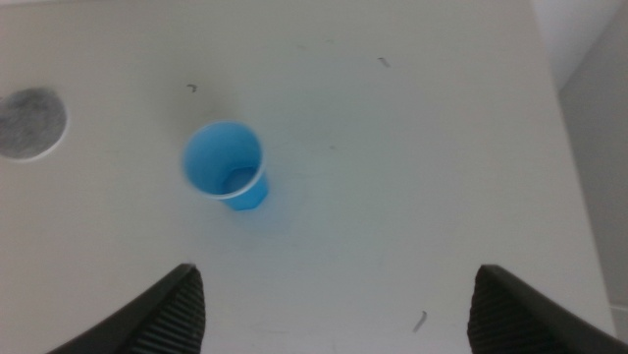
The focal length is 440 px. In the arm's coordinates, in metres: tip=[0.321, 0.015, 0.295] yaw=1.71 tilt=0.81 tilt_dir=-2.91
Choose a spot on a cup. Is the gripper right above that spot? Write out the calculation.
Cup: at (223, 153)
Going straight down, the gripper lands: below the picture
Gap right in the picture ≈ -0.113 m
Gap up in the picture ≈ 0.176 m
Picture right, in the arm's axes = (cos(yaw), sin(yaw)) = (cos(1.71), sin(1.71)) = (-0.139, 0.990)
Picture up, in the arm's axes = (-sin(yaw), cos(yaw)) = (-0.990, -0.139)
Move = gap right * picture right + gap up * picture up = -0.113 * (-0.139, 0.990) + 0.176 * (-0.990, -0.139) = (-0.159, -0.136) m
Goal = tip + move = (0.321, 0.015) + (-0.159, -0.136) = (0.162, -0.121) m
Distance to move = sqrt((-0.159)^2 + (-0.136)^2) = 0.209 m
Lined up (within 0.02 m)? 0.209 >= 0.02, so no
